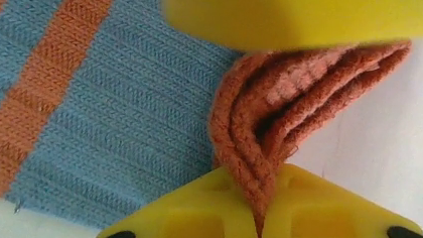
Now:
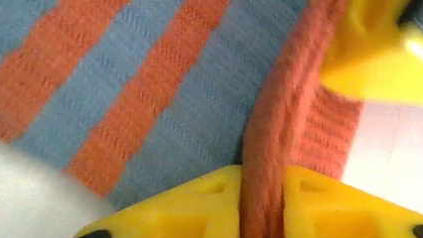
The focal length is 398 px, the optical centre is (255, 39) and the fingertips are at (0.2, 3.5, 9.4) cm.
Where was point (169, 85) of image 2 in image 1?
[58, 83]
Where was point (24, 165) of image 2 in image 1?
out of view
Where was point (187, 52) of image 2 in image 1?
[75, 48]
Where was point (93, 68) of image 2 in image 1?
out of view
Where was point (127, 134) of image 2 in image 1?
[18, 137]
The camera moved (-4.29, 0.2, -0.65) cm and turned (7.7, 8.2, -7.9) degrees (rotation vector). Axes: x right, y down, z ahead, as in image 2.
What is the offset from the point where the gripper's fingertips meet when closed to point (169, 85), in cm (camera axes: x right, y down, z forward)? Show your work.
Same point in image 1: (58, 83)
Lens distortion: small
Corrected for the turn = (58, 83) rotated by (-7.7, -8.2, 7.9) degrees = (-33, 110)
Disparity in x = -33 - 169 = -202 px
Pixels from centre = -33 - 255 = -288 px
Depth = (focal length · move right - pixels from centre · move ahead) / disparity = (398 · (-4.29) - (-288) · (-0.65)) / (-202) = (-1707.42 - 187.2) / (-202) = -1894.62 / (-202) = 9.4 cm
Right of the camera = (x - centre x) · depth / focal length = (169 - 255) · 9.4 / 398 = -2.0 cm
Down from the camera = (y - centre y) · depth / focal length = (85 - 39) · 9.4 / 398 = 1.1 cm
From the fingertips = (right, down, depth) - fingertips = (-2.0, 1.1, 9.4) - (0.2, 3.5, 9.4) = (-2.2, -2.4, 0.0) cm
Would the fingertips close on that exact spot? no
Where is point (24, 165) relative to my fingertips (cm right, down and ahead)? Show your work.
Same point in image 1: out of view, so can't triangulate
Estimated depth ≈ 7.8 cm
Right of the camera = (x - centre x) · depth / focal length = (24 - 255) · 7.8 / 398 = -4.5 cm
Down from the camera = (y - centre y) · depth / focal length = (165 - 39) · 7.8 / 398 = 2.5 cm
From the fingertips = (right, down, depth) - fingertips = (-4.5, 2.5, 7.8) - (0.2, 3.5, 9.4) = (-4.7, -1.0, -1.6) cm
Would the fingertips close on that exact spot? maybe
